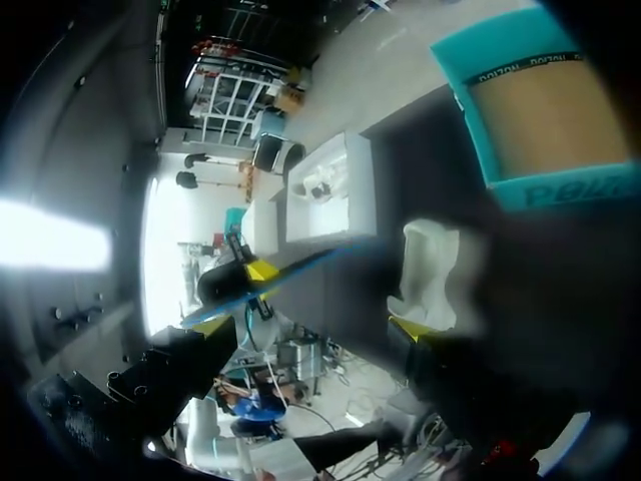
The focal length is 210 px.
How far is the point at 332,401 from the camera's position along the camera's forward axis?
186.3 cm

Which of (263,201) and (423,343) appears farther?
(263,201)

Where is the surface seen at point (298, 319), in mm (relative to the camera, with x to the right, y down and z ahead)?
(-70, 356, 925)

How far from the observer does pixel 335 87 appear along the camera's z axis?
2081 mm

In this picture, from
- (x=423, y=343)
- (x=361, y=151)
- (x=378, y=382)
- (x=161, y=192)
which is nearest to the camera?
(x=423, y=343)

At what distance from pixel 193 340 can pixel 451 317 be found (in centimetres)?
42.8

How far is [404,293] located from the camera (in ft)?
1.138

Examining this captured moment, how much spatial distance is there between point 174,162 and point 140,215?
145.3 centimetres

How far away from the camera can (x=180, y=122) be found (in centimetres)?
387.3

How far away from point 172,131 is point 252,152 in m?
2.231

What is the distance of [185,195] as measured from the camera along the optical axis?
3.981 metres

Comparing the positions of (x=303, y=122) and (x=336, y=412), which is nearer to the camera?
(x=336, y=412)

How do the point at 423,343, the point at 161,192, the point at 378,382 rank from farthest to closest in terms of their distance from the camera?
the point at 161,192, the point at 378,382, the point at 423,343

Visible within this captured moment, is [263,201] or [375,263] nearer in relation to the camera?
[375,263]

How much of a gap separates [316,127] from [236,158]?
2939mm

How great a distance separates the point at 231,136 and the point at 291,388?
17.426 ft

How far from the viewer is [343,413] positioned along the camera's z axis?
5.541ft

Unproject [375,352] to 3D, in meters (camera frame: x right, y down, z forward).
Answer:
(0.170, 0.309, 0.517)

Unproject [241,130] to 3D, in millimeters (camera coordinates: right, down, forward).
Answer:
(-1602, -2456, 4037)

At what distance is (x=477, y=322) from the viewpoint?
0.291 metres

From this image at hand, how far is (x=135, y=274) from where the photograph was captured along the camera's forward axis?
10.923 ft

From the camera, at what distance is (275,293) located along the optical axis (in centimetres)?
118.8

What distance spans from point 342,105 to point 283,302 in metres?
2.065
